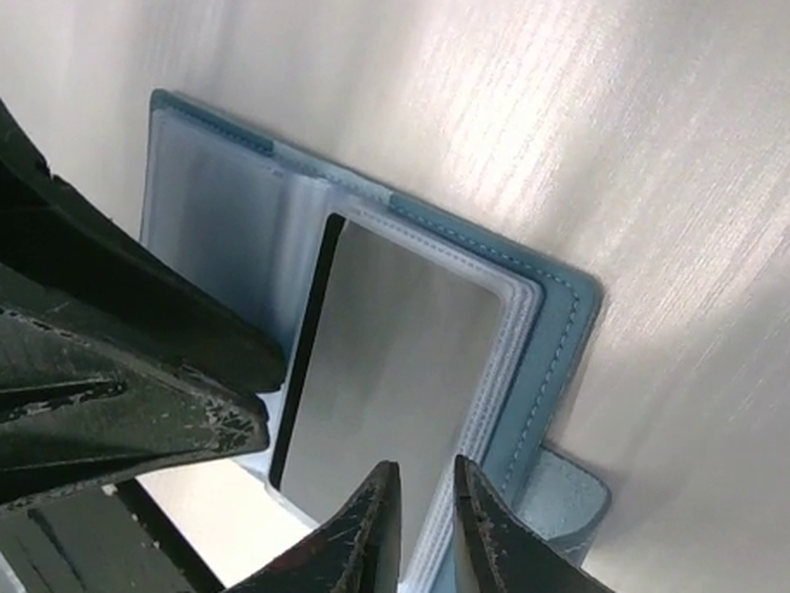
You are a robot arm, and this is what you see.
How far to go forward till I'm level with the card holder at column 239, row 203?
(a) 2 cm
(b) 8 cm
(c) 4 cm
(b) 8 cm
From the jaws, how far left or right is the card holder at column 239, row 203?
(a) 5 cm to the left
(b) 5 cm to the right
(a) 5 cm to the left
